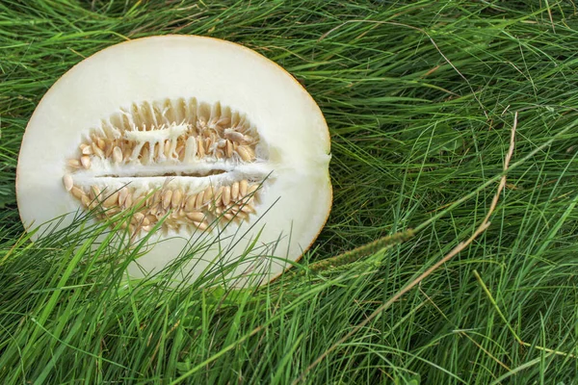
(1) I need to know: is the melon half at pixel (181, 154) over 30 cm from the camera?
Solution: Yes.
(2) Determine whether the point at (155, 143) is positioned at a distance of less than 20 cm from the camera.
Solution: No.
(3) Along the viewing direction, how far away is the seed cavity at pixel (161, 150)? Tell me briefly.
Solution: Around 48.0 cm.
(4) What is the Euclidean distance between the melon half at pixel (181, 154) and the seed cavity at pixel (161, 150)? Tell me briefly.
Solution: Roughly 1.2 cm in a straight line.
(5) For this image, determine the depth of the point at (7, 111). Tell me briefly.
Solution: I'd estimate 53.8 cm.
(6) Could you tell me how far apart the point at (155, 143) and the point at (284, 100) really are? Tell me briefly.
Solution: 7.8 cm or so.
